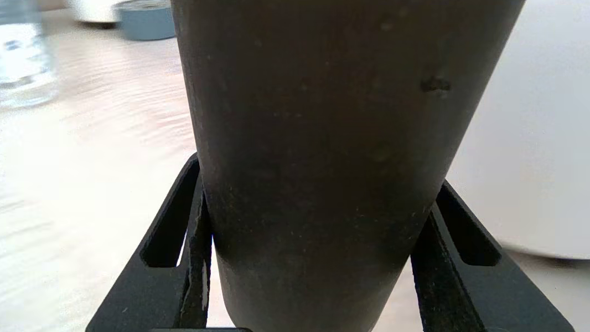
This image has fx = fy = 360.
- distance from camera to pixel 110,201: 29.9 cm
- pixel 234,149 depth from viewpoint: 7.8 cm
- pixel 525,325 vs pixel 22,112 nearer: Pixel 525,325
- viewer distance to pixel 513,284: 8.5 cm
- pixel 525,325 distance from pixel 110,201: 30.3 cm
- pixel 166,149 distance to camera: 37.0 cm
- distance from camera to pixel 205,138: 8.3 cm
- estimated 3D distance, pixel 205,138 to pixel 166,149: 30.9 cm
